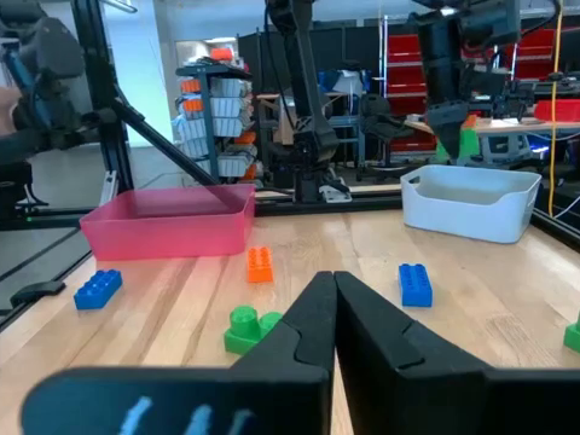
Q: Could a parallel gripper set to 70 mm close around the small blue block near (415,279)? True or false?
A: True.
Q: What's the camera's distance to the small blue block near (415,279)?
A: Around 447 mm.
